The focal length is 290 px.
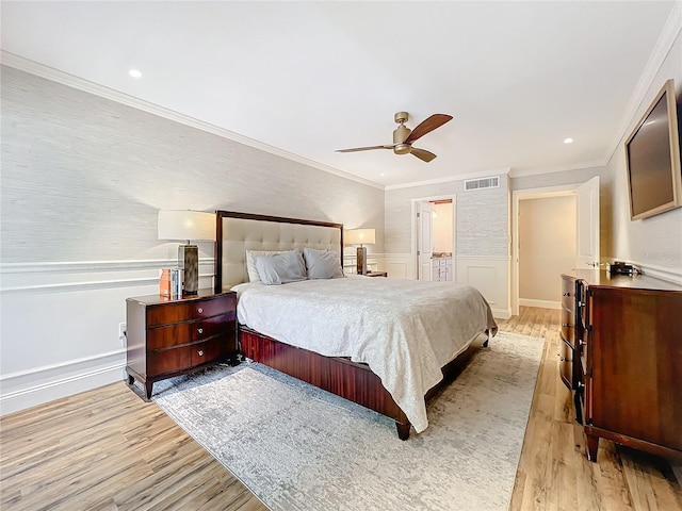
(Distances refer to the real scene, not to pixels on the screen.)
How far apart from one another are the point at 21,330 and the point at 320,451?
2.38 metres

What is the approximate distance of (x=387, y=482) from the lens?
4.87ft

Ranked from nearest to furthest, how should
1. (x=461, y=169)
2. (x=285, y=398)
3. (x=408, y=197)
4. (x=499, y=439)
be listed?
1. (x=499, y=439)
2. (x=285, y=398)
3. (x=461, y=169)
4. (x=408, y=197)

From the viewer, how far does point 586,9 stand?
1663 mm

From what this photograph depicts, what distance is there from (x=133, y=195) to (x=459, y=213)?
4927mm

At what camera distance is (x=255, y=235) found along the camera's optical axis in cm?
369

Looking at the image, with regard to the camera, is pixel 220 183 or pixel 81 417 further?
pixel 220 183

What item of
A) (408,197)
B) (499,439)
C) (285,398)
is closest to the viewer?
(499,439)

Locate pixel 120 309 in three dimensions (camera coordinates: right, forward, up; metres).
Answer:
(-1.99, 2.66, -0.49)

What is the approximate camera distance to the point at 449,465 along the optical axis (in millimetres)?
1605

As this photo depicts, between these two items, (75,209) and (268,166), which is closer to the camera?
(75,209)

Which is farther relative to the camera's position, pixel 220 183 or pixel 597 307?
pixel 220 183

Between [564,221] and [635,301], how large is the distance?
5.09m

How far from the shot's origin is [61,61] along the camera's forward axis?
85.7 inches

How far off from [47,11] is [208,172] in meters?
1.67

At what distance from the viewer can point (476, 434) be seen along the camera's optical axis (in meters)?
1.88

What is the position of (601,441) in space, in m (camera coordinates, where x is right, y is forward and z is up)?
(1.61, 1.81, -1.15)

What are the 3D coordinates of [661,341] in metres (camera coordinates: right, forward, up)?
(1.57, 1.44, -0.42)

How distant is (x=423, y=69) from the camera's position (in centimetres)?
222

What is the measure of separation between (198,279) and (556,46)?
357 centimetres

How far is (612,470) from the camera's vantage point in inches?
61.4

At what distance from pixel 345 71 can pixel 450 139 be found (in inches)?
74.9

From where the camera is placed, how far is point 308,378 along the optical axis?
238 centimetres
